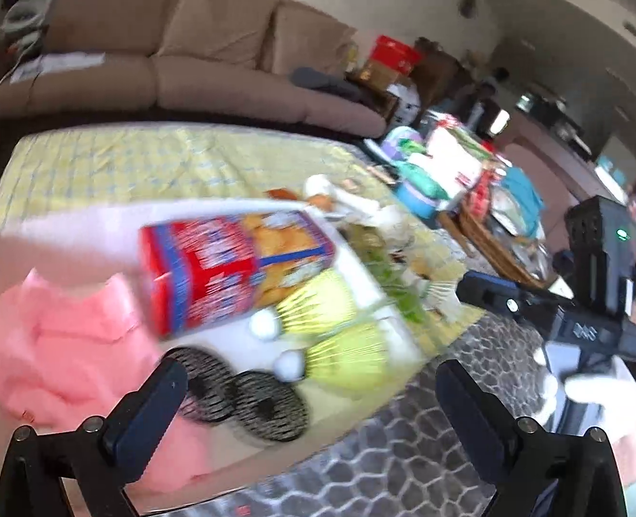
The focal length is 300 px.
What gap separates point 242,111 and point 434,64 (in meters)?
2.067

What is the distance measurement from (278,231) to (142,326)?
13.5 centimetres

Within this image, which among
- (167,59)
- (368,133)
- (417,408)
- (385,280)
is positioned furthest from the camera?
(368,133)

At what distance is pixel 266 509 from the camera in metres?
0.147

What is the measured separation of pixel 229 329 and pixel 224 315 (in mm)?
19

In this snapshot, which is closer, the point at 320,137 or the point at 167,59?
the point at 167,59

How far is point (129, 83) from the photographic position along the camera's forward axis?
0.691 m

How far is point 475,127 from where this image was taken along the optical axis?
9.452ft

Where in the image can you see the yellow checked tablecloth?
(130, 169)

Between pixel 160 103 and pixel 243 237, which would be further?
pixel 160 103

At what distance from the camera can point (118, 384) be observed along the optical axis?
15.1 centimetres

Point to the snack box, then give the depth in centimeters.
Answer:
[236, 275], 20.3 centimeters

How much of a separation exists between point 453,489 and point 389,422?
107 mm

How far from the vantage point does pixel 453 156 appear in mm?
747

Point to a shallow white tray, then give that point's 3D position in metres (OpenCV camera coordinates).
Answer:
[72,237], at (-0.187, -0.020, 0.169)

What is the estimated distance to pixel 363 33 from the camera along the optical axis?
1.822m

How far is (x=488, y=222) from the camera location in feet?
2.165

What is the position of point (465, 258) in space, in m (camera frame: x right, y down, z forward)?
(0.332, -0.003, 0.611)

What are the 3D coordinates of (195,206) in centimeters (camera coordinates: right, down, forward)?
(-10.3, -4.5, 23.3)

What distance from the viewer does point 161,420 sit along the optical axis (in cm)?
7.7

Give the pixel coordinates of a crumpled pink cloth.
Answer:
[58, 347]
